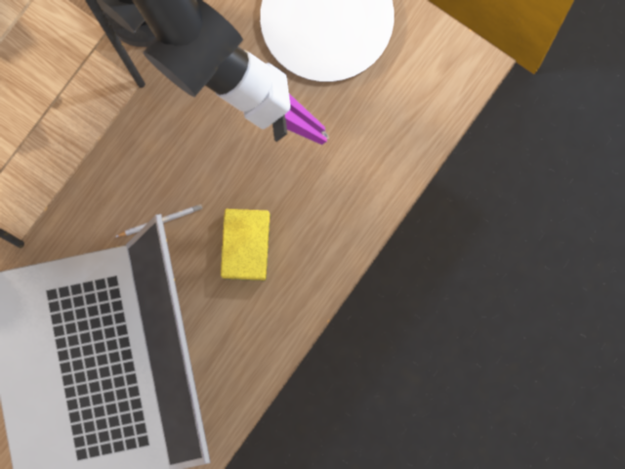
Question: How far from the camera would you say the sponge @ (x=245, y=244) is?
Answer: 7.1 ft

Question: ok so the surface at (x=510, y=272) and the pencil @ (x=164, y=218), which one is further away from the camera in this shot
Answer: The surface at (x=510, y=272)

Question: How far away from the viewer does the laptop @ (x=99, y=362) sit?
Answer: 7.1 ft

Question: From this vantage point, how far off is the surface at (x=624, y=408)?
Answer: 9.1 ft

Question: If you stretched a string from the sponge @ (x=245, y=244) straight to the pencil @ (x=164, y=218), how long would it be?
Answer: 0.4 ft

